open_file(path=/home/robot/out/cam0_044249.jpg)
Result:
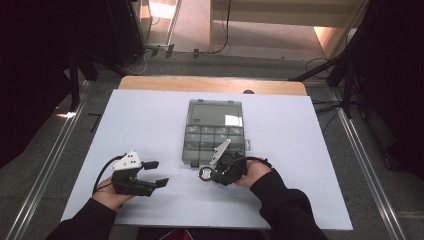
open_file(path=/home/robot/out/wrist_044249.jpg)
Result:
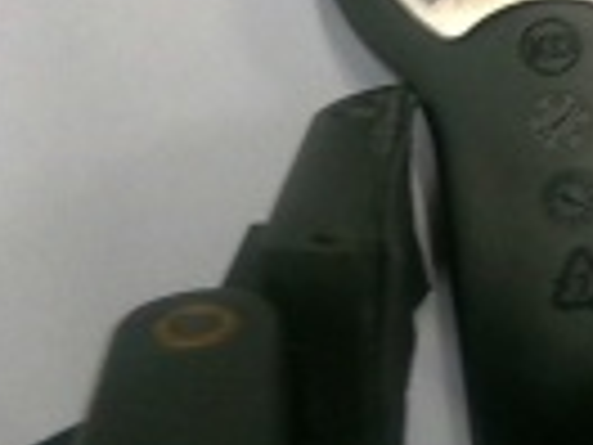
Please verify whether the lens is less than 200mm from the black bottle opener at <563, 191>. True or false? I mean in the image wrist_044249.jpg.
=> true
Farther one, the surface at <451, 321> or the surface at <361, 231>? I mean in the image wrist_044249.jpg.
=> the surface at <451, 321>
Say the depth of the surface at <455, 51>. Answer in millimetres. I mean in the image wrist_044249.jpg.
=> 95mm
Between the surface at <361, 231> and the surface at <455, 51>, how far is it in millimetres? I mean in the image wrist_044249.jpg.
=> 29mm
